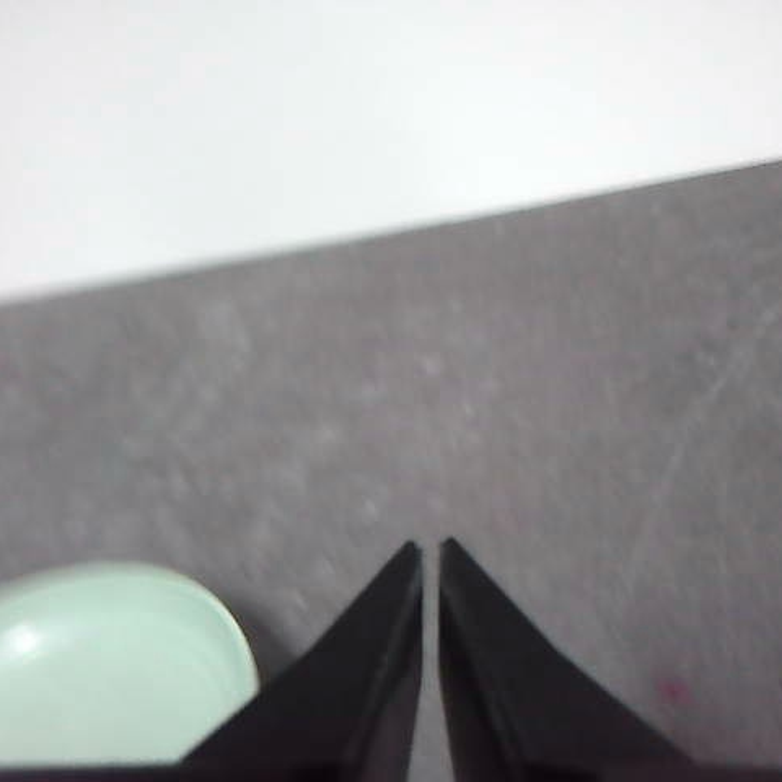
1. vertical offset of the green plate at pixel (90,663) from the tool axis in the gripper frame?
down: 15.2 centimetres
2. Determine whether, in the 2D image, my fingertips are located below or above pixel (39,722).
above
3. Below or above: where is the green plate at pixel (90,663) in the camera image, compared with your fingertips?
below
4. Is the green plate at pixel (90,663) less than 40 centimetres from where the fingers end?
yep
